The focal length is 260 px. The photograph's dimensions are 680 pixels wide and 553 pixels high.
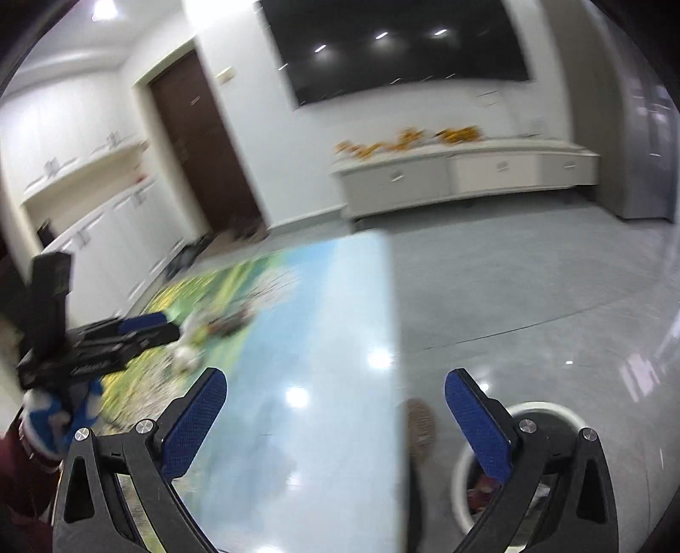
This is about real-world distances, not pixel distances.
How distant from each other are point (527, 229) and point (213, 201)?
8.849ft

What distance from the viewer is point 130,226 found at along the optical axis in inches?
65.82

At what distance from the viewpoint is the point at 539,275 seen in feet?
2.794

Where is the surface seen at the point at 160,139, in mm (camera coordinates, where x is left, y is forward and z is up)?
(1741, 1801, 1558)

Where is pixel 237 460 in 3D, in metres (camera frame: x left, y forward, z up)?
(0.094, 0.203, -0.157)

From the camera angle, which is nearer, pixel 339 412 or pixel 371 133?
pixel 339 412

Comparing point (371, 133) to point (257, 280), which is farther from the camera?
point (371, 133)

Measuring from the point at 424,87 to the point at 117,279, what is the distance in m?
2.548

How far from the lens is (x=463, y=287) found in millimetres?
943

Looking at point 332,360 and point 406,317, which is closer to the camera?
point 332,360

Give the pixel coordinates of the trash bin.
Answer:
[548,411]

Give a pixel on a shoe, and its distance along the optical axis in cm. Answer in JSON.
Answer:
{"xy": [420, 425], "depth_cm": 54.8}

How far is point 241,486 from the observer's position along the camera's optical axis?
18.0 cm

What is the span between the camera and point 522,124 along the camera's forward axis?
3.709 ft

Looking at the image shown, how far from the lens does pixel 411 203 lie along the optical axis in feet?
4.474

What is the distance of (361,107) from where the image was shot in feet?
4.151

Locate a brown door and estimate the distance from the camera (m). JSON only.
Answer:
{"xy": [200, 140], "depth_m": 1.957}

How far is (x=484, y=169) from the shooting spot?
1.170 meters

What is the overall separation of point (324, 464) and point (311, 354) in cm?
12.6

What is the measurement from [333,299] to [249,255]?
1639 millimetres
